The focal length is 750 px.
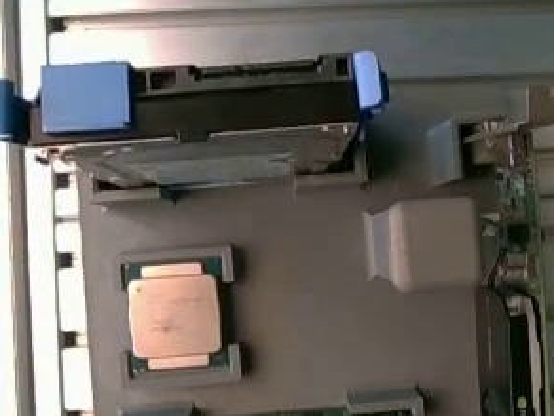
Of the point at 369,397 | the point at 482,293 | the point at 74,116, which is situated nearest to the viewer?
the point at 74,116

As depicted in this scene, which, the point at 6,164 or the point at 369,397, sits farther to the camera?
the point at 6,164

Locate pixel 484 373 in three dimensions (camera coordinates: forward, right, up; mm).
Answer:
(335, 94, -75)

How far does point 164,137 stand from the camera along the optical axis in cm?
22.6

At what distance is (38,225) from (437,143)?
20.3cm

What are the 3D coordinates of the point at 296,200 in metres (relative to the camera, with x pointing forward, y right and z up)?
(0.374, 0.010, 0.004)

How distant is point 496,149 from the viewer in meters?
0.315

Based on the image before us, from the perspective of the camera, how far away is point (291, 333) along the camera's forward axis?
370 millimetres

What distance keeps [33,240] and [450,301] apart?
213mm

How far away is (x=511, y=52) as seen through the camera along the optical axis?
384 millimetres

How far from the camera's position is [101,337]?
373mm

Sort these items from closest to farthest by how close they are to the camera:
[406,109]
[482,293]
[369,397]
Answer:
[482,293], [369,397], [406,109]

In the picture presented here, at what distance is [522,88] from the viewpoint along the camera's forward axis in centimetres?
38.3

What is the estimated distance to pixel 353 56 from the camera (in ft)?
0.719

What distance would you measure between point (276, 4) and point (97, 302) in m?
0.176

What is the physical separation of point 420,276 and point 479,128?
0.121 meters

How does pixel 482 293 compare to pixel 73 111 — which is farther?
pixel 482 293

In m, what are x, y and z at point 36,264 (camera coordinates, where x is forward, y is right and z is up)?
(0.383, -0.121, -0.029)

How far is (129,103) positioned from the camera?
22.3cm

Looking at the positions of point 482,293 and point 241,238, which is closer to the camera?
point 482,293

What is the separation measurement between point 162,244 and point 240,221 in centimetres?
4.0

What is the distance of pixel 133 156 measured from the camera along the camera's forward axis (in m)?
0.247

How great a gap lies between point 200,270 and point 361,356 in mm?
90
